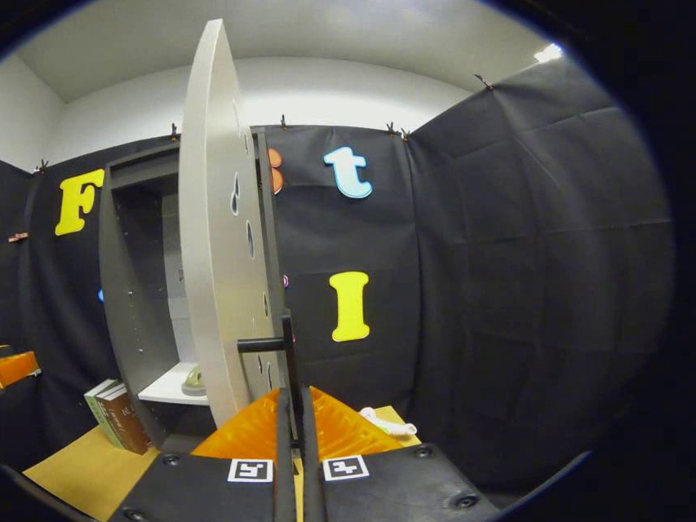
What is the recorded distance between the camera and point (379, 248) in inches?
47.36

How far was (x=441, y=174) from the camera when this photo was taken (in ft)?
3.46

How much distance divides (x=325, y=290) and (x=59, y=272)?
1.04m

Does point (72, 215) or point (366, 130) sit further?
point (366, 130)

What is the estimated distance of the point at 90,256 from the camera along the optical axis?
0.55m

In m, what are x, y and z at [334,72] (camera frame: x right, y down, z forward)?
(0.010, -1.328, 1.252)

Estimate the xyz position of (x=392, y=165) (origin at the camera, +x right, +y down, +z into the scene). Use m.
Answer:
(0.250, -0.543, 1.259)

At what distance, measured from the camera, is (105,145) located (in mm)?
624

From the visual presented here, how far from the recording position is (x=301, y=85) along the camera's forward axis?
113.3 cm

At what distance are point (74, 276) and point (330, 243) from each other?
3.309ft

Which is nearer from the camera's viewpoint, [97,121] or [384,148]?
[97,121]

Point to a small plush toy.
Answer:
(386, 425)

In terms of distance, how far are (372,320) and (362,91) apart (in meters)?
1.48

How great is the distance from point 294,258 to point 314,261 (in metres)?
0.09

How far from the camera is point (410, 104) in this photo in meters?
1.49

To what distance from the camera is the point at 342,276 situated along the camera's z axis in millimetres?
1104

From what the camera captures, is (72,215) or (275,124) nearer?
(72,215)

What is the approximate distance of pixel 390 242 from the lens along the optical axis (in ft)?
4.04
